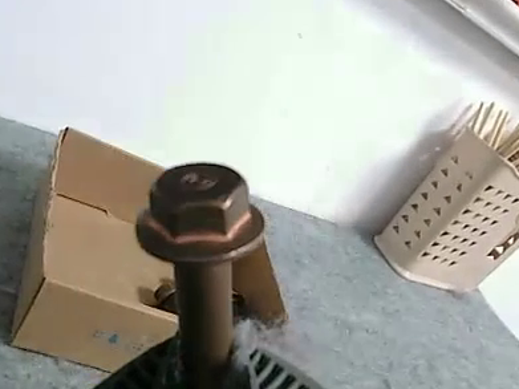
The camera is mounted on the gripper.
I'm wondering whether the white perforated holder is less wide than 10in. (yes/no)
yes
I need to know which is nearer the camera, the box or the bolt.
The closer one is the bolt.
